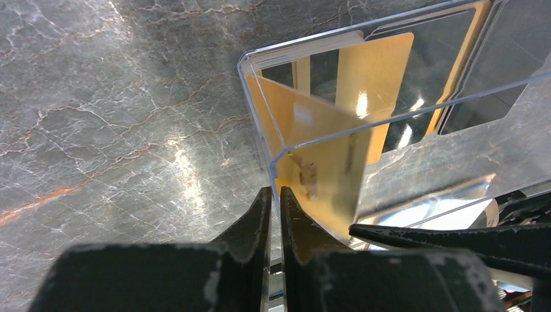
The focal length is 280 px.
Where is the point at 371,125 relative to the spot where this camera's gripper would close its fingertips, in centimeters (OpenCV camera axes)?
(6.0, -3.8, 2.8)

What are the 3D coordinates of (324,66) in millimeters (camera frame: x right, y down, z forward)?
(21, -43, 134)

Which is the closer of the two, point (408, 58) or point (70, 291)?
point (70, 291)

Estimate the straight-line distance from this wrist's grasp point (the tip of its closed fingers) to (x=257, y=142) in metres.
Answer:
0.032

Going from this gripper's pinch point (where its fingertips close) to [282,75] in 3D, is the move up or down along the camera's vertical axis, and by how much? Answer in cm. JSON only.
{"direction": "up", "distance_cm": 5.6}

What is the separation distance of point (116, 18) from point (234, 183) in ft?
0.369

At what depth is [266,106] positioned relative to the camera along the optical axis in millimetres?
136

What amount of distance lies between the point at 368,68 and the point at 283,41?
4.8 cm

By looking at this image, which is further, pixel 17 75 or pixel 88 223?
pixel 88 223

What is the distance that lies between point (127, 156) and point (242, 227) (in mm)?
87

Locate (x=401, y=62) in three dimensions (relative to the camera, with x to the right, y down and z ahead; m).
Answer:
(0.063, -0.050, 0.147)

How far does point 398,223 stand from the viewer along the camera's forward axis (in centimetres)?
29.4

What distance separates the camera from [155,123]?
0.441 ft

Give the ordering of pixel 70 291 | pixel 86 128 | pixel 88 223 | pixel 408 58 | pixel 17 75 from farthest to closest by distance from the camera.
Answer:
pixel 88 223 → pixel 408 58 → pixel 86 128 → pixel 17 75 → pixel 70 291

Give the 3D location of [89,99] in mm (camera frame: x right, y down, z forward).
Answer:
(-79, -24, 116)

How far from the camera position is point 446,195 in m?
0.286

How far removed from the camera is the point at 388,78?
0.500 ft

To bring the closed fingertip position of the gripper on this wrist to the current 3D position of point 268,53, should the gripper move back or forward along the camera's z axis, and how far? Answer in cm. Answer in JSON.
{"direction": "back", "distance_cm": 2.5}

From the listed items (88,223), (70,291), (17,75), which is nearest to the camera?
(70,291)

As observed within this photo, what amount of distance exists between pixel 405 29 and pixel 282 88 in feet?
0.218

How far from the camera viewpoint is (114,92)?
0.386ft

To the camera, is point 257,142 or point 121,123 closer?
point 121,123

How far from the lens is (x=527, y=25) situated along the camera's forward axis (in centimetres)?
15.8

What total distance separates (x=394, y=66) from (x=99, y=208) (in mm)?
185

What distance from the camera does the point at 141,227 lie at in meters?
0.189

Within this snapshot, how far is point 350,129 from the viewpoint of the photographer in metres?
0.166

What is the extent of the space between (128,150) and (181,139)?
0.087ft
